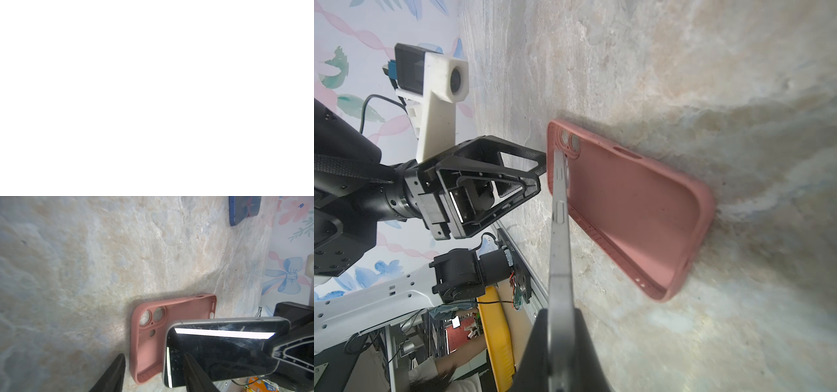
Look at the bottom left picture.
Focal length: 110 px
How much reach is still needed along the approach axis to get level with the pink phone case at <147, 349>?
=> Around 0.017 metres to go.
